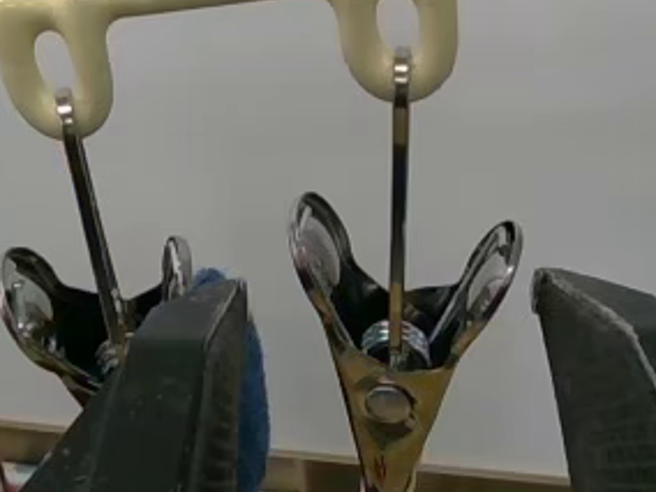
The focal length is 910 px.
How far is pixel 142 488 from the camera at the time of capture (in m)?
0.066

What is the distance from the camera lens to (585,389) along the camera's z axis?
9.2cm

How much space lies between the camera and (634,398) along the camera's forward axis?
0.079 m

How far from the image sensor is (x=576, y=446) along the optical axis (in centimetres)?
9.6
